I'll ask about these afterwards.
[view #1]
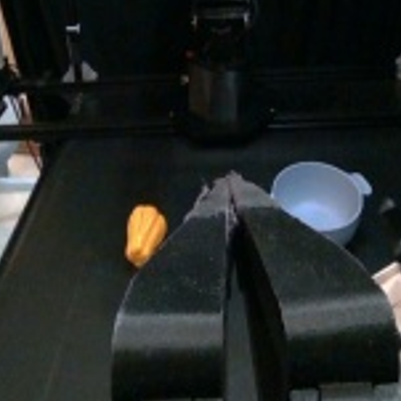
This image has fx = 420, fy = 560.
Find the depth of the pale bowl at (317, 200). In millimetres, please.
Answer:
612 millimeters
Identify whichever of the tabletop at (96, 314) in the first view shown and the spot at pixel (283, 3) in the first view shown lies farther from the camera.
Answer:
the spot at pixel (283, 3) in the first view shown
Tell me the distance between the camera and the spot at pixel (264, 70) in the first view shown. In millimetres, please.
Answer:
908 millimeters
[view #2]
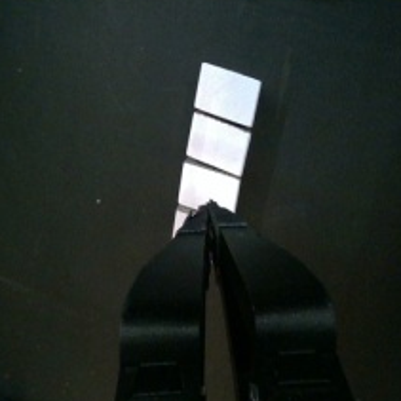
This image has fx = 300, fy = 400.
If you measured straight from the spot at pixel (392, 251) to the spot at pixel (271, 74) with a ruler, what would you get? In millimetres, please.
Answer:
123 millimeters
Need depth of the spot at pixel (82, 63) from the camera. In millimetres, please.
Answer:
222 millimeters
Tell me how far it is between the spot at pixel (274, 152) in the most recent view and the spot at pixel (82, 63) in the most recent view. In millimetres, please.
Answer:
152 millimeters
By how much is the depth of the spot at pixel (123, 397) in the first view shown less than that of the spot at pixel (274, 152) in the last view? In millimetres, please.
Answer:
135 millimeters
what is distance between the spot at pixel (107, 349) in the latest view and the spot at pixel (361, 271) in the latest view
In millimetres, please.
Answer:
207 millimeters
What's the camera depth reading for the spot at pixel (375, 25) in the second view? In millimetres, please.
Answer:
187 millimeters
